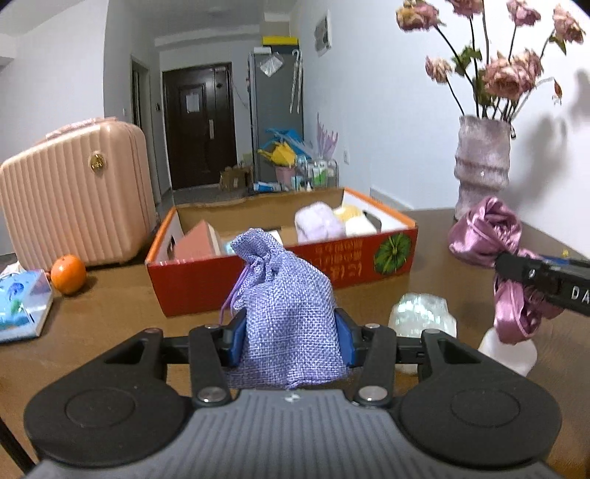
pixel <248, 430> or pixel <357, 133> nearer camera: Pixel <248, 430>
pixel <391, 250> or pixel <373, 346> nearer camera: Pixel <373, 346>
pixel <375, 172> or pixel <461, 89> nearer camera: Pixel <461, 89>
